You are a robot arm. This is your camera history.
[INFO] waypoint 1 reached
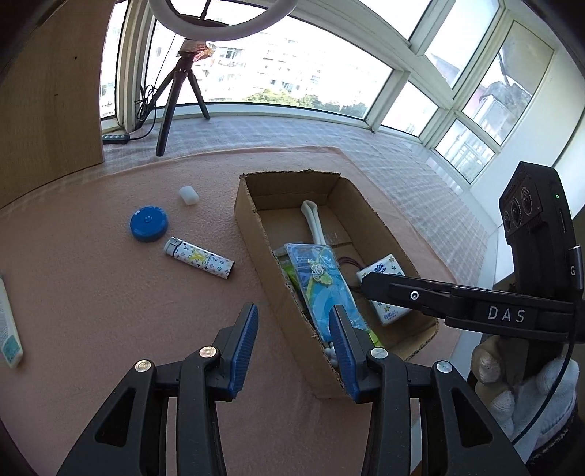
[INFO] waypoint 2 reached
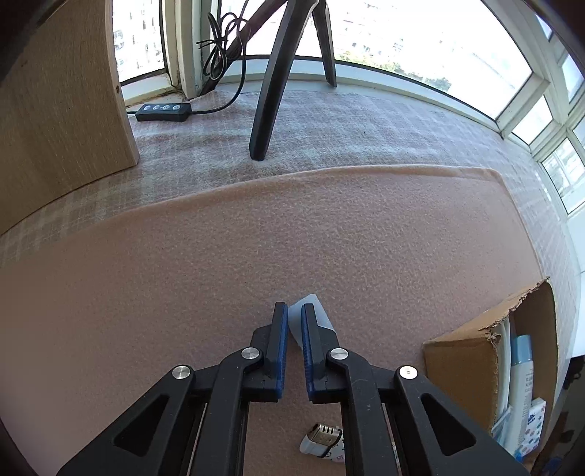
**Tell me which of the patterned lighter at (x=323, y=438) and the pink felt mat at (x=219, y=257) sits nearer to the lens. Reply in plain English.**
Between the patterned lighter at (x=323, y=438) and the pink felt mat at (x=219, y=257), the lens is nearest to the patterned lighter.

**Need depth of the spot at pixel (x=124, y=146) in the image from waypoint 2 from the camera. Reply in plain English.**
The spot at pixel (x=124, y=146) in the image from waypoint 2 sits 135 mm from the camera.

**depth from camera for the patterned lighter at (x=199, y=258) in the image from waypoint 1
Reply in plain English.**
The patterned lighter at (x=199, y=258) in the image from waypoint 1 appears at a camera distance of 231 mm.

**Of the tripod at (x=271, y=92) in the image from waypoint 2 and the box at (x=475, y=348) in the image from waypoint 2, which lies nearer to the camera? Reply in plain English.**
Between the tripod at (x=271, y=92) in the image from waypoint 2 and the box at (x=475, y=348) in the image from waypoint 2, the lens is nearest to the box.

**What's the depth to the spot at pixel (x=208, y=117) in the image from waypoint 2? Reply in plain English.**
The spot at pixel (x=208, y=117) in the image from waypoint 2 is at a depth of 192 mm.

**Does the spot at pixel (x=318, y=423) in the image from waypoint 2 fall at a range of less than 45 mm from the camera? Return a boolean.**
False

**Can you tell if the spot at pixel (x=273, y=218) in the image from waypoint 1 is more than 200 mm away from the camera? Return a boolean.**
True

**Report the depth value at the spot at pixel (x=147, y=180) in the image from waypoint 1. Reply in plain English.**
The distance between the lens and the spot at pixel (x=147, y=180) in the image from waypoint 1 is 280 mm.

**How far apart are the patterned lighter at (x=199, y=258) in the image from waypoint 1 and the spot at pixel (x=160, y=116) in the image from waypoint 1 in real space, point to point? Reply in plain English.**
The real-world distance between the patterned lighter at (x=199, y=258) in the image from waypoint 1 and the spot at pixel (x=160, y=116) in the image from waypoint 1 is approximately 403 mm.

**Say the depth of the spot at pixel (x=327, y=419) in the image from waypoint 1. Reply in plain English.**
The camera depth at the spot at pixel (x=327, y=419) in the image from waypoint 1 is 180 mm.

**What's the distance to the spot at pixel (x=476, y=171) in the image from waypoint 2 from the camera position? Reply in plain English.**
The camera is separated from the spot at pixel (x=476, y=171) in the image from waypoint 2 by 255 mm.

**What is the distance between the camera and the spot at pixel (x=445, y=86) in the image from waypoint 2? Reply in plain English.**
The estimated depth of the spot at pixel (x=445, y=86) in the image from waypoint 2 from the camera is 324 mm.

